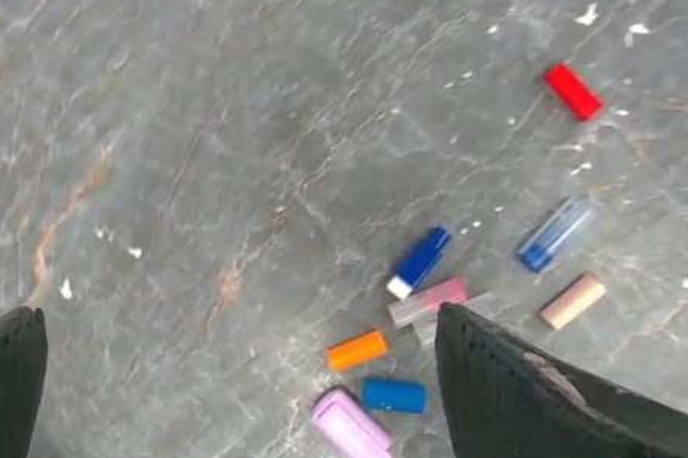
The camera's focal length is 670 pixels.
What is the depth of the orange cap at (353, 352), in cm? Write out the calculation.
Physical size ≈ 3.2 cm
Endpoints: (328, 363), (385, 339)
Apparent size = √((385 - 328)² + (363 - 339)²) = 62 px
Depth = focal length · physical size / apparent size = 670 · 3.2 / 62 = 34.6 cm
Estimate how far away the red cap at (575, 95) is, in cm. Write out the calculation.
Physical size ≈ 3.1 cm
Endpoints: (551, 69), (594, 115)
Apparent size = √((594 - 551)² + (115 - 69)²) = 63 px
Depth = focal length · physical size / apparent size = 670 · 3.1 / 63 = 33.0 cm
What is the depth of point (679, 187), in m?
0.327
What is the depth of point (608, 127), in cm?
33.3
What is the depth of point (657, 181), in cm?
32.8
